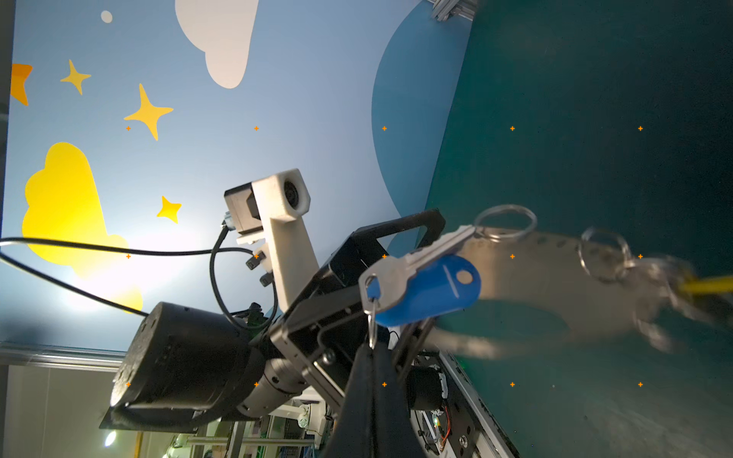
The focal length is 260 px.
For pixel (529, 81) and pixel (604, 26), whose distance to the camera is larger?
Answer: pixel (529, 81)
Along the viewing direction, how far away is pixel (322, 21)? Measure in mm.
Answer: 619
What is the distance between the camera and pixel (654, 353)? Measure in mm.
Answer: 214
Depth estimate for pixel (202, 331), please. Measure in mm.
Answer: 171
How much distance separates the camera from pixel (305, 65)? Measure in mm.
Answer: 628
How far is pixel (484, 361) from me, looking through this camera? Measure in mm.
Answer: 387
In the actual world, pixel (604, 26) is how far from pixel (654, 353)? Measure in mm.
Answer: 336
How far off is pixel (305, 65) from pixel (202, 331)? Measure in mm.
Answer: 611
